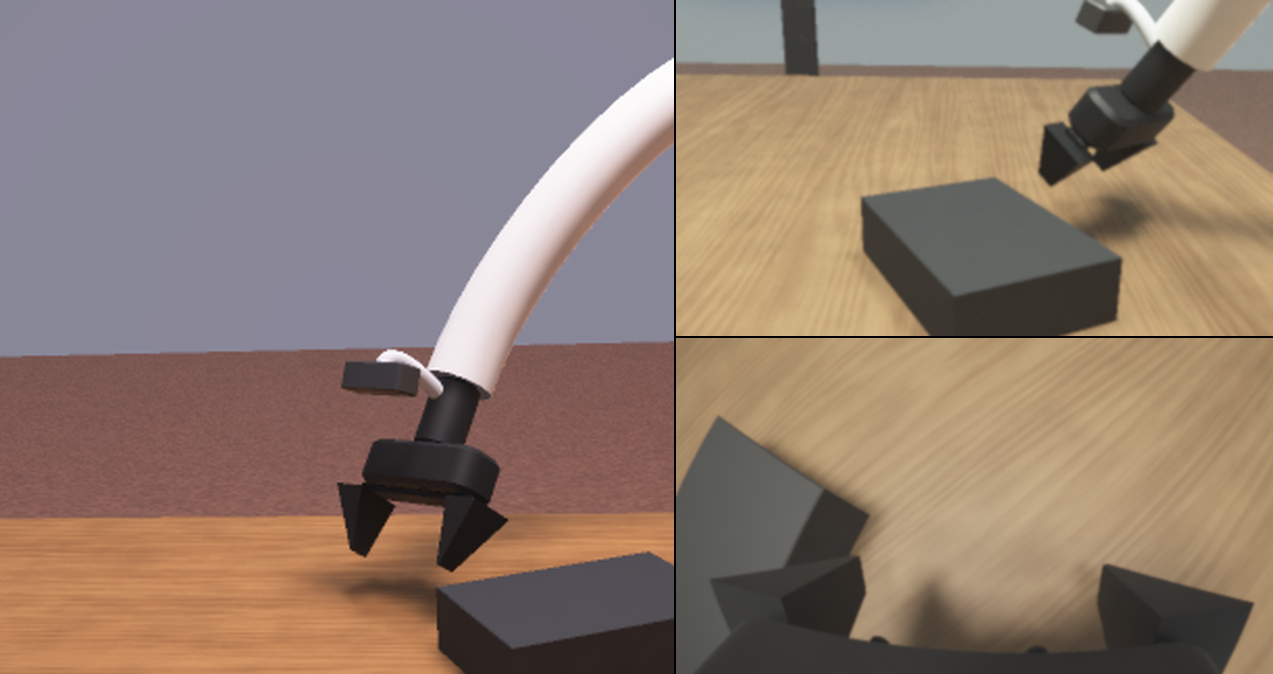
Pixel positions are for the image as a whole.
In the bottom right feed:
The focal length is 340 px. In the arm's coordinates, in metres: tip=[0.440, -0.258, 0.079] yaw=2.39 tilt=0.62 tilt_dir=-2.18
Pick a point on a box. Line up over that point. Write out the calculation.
Box: pixel (728, 536)
Spot straight below the gripper: (993, 586)
Error right in the picture ~ -0.134 m
Error up in the picture ~ 0.009 m
Picture right, in the arm's axes = (cos(yaw), sin(yaw)) = (cos(2.39), sin(2.39)) = (-0.731, 0.683)
Picture up, in the arm's axes = (-sin(yaw), cos(yaw)) = (-0.683, -0.731)
Move = error right * picture right + error up * picture up = -0.134 * (-0.731, 0.683) + 0.009 * (-0.683, -0.731) = (0.092, -0.098) m
Goal = tip + move = (0.440, -0.258) + (0.092, -0.098) = (0.532, -0.356) m
Distance to move = sqrt(0.092**2 + (-0.098)**2) = 0.134 m
Already lined up (within 0.02 m)? 0.134 >= 0.02, so no
